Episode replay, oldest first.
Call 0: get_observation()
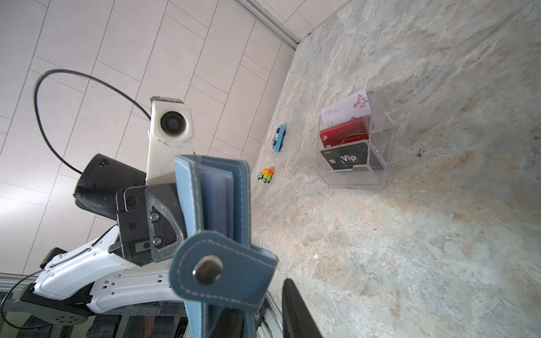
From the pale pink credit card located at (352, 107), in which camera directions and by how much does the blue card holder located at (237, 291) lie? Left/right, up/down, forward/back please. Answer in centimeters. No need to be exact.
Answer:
15 centimeters left, 15 centimeters down and 22 centimeters back
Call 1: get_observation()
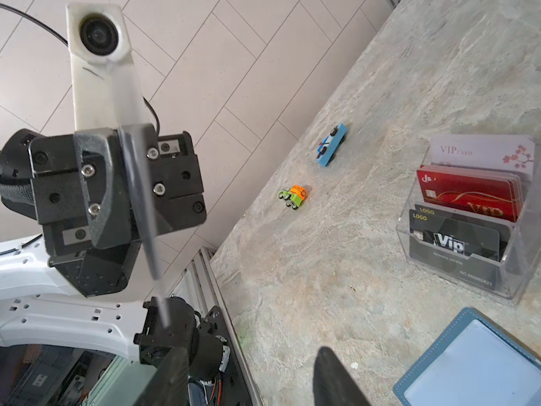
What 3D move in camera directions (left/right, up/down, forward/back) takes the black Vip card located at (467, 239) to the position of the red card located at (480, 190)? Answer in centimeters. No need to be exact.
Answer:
1 centimeter right, 4 centimeters up and 0 centimeters back
